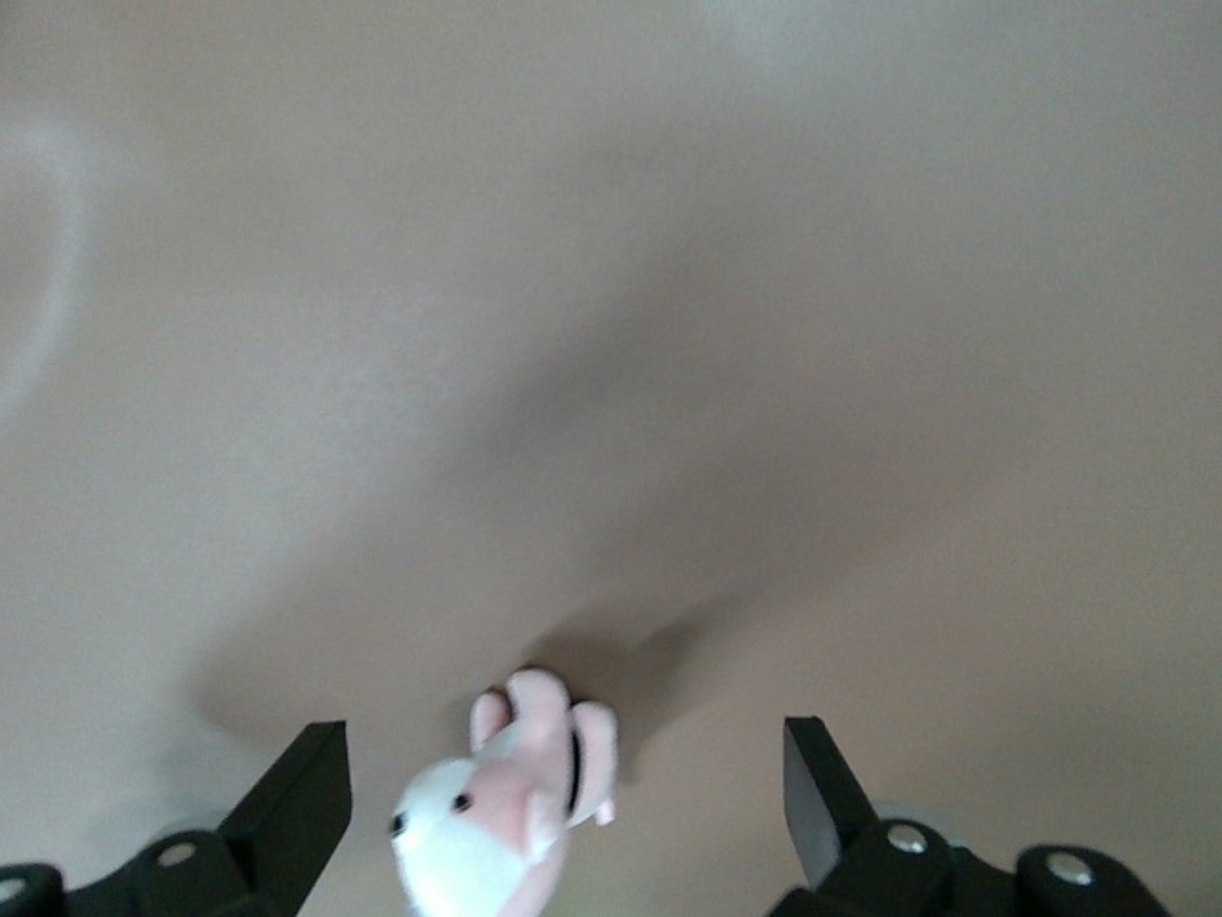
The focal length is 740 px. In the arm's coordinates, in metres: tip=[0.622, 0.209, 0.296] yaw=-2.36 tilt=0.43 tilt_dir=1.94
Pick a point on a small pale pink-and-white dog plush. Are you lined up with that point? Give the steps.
Small pale pink-and-white dog plush: pixel (482, 822)
Going straight down, the gripper lands at: (683, 316)
Gap right in the picture ≈ -0.100 m
Gap up in the picture ≈ -0.283 m
Picture right, in the arm's axes = (cos(yaw), sin(yaw)) = (cos(-2.36), sin(-2.36)) = (-0.710, -0.704)
Picture up, in the arm's axes = (-sin(yaw), cos(yaw)) = (0.704, -0.710)
Move = gap right × picture right + gap up × picture up = -0.100 × (-0.710, -0.704) + (-0.283) × (0.704, -0.710) = (-0.128, 0.271) m
Target = tip + move = (0.622, 0.209) + (-0.128, 0.271) = (0.494, 0.480) m
Length of the move = √((-0.128)² + 0.271²) = 0.300 m
Lined up (within 0.02 m)? 0.300 ≥ 0.02, so no
